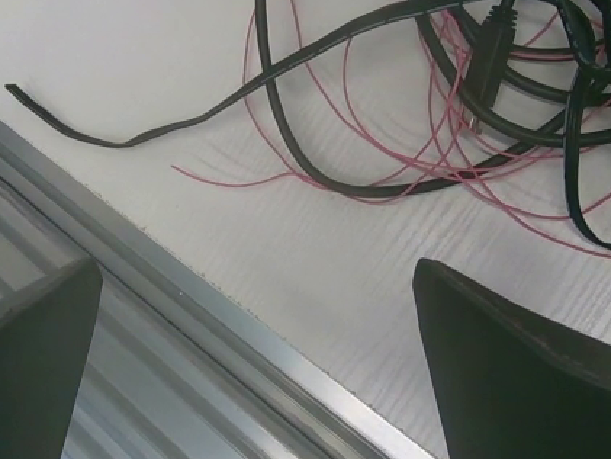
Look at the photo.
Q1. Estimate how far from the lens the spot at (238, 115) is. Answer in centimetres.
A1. 29.8 centimeters

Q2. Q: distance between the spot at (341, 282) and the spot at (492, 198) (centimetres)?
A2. 7.8 centimeters

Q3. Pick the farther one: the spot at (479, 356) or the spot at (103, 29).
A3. the spot at (103, 29)

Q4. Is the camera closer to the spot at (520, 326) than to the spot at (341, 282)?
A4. yes

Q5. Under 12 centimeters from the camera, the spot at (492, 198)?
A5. no

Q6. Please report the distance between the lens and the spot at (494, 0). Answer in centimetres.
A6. 26.2 centimeters

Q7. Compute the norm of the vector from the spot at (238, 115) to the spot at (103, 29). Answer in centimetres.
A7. 11.1 centimeters

